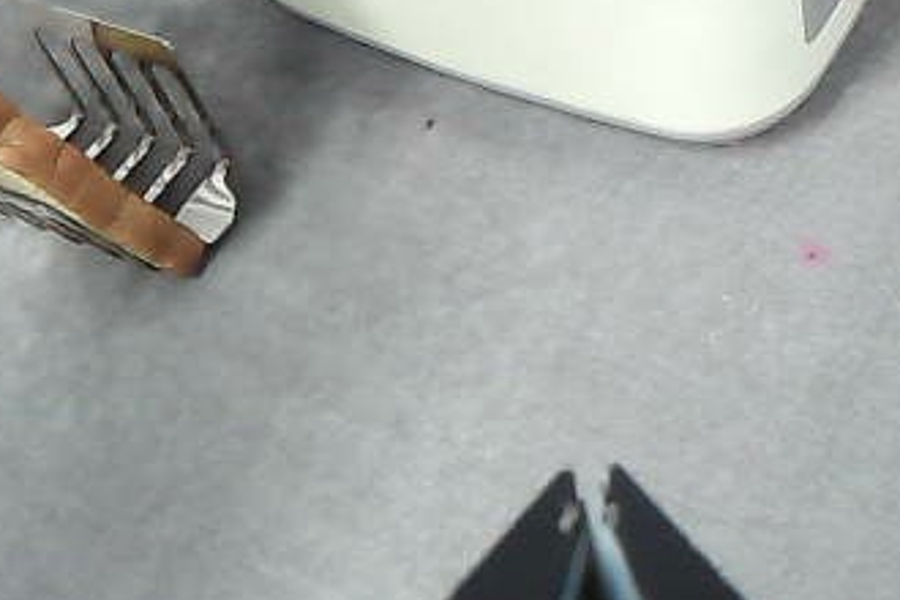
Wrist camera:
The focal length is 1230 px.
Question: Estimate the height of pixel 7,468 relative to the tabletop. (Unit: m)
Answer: 0.000 meters.

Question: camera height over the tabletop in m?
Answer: 0.380 meters.

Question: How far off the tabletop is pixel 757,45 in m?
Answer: 0.062 meters.

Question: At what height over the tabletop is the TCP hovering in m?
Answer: 0.259 meters.

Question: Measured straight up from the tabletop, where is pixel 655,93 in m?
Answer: 0.043 meters.

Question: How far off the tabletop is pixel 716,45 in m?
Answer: 0.069 meters.

